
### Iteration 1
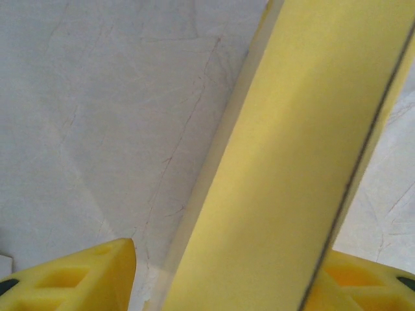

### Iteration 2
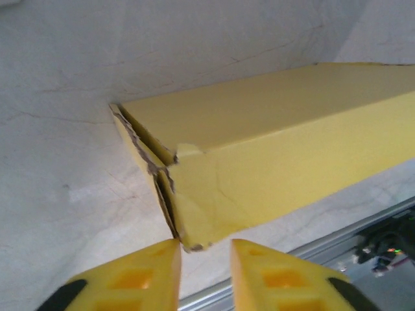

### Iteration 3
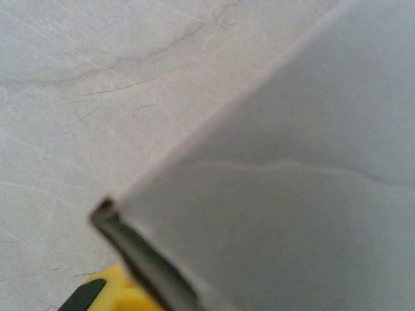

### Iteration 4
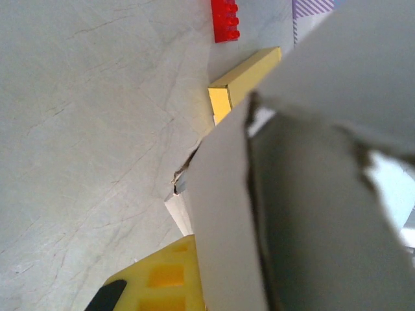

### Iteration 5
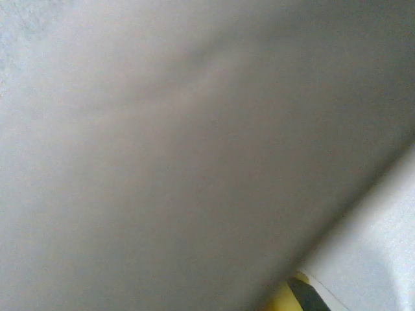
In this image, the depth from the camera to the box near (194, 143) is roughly 0.153 m.
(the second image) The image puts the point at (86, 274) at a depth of 0.066 m.
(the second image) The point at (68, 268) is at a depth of 0.220 m.
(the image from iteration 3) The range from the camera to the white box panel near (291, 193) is 0.165 m.
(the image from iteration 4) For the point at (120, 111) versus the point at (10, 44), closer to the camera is the point at (10, 44).
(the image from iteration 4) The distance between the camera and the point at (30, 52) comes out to 0.170 m.
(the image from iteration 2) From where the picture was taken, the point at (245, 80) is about 0.217 m away.
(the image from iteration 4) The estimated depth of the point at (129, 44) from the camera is 0.233 m.
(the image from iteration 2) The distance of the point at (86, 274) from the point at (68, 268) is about 0.189 m.
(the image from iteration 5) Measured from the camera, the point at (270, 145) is 0.148 m away.
